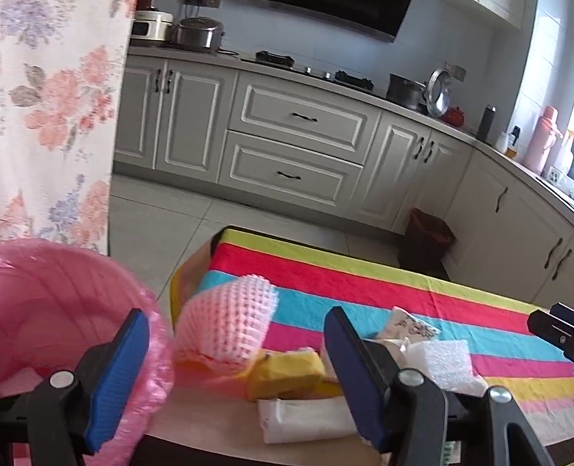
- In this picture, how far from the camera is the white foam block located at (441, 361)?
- Approx. 11.4 inches.
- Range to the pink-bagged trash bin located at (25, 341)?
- Approx. 11.5 inches.
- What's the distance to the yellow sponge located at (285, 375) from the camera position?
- Approx. 10.4 inches.
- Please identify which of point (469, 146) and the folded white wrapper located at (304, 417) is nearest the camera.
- The folded white wrapper located at (304, 417).
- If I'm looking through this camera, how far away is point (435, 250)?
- Approx. 64.1 inches.
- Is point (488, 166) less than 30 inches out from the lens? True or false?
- False.
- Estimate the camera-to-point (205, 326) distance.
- Approx. 10.8 inches.
